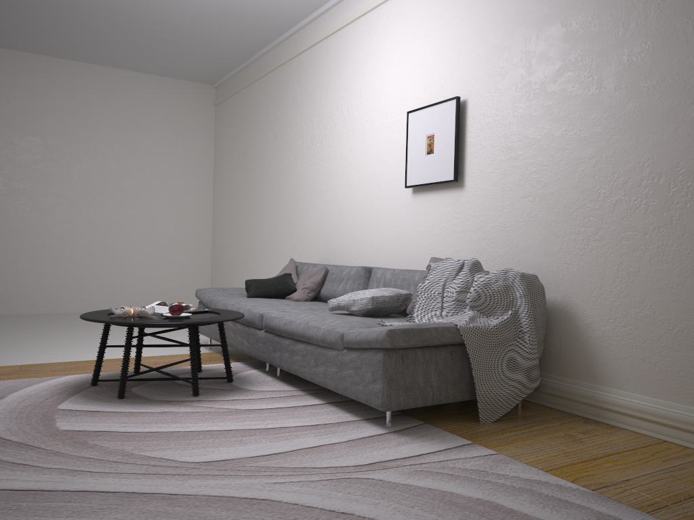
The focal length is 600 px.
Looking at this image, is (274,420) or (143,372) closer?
(274,420)

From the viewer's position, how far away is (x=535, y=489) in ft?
7.05

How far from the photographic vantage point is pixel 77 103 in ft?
25.2

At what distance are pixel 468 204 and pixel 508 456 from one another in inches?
75.4

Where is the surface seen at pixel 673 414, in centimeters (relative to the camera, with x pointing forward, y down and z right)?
(276, 71, 139)

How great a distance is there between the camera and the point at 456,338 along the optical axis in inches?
116

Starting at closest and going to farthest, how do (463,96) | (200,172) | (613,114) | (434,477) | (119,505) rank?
1. (119,505)
2. (434,477)
3. (613,114)
4. (463,96)
5. (200,172)

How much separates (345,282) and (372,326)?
1.38 metres

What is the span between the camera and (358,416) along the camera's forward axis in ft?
9.99

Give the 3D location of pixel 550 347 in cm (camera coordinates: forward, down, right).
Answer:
(341, 49, 102)

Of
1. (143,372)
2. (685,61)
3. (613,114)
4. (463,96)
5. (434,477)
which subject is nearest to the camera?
(434,477)

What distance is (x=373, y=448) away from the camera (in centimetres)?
255

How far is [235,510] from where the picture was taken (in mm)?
1910

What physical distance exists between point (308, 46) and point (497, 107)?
2.92m

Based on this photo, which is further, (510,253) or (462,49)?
(462,49)

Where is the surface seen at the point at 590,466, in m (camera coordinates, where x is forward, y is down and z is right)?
(2.43, 0.84, 0.89)

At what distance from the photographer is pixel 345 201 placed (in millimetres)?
5414

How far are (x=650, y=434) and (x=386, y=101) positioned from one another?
10.4 feet

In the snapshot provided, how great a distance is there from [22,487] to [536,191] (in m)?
2.87

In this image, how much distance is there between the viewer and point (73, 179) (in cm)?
766

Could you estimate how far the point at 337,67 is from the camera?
18.3 feet

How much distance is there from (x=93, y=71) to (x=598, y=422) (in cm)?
743

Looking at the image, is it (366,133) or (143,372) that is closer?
(143,372)
